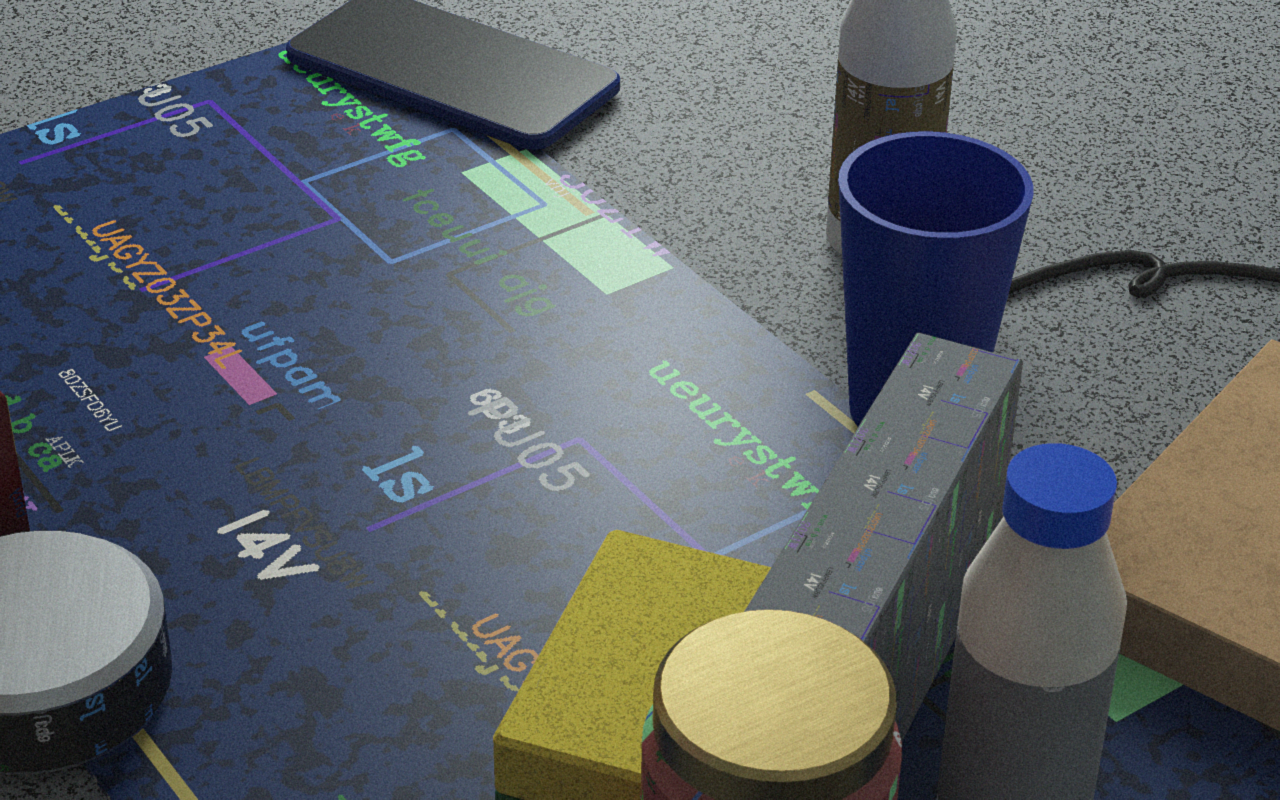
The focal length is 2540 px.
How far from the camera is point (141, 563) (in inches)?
32.72

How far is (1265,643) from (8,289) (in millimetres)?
505

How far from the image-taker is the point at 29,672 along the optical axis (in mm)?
787

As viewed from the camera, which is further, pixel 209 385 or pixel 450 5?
pixel 450 5

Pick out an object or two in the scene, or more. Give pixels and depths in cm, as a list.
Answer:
- phone (456, 69): 113.1 cm

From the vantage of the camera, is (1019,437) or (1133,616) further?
(1019,437)

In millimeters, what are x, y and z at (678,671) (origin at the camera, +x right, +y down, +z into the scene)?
(10, 71, 662)

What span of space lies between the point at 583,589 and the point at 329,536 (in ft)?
0.37

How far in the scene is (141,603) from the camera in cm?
81.2

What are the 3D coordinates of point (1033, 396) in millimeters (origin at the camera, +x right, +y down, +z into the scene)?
(150, -1, 967)

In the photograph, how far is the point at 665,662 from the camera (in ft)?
2.18

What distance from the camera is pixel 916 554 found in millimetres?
760

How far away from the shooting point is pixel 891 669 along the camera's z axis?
77.0cm

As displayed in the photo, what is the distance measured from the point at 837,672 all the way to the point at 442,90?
1.699 ft

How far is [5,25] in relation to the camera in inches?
46.43

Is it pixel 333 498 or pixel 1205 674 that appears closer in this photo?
pixel 1205 674

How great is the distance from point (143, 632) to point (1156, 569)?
331mm

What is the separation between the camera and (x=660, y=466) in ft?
3.04
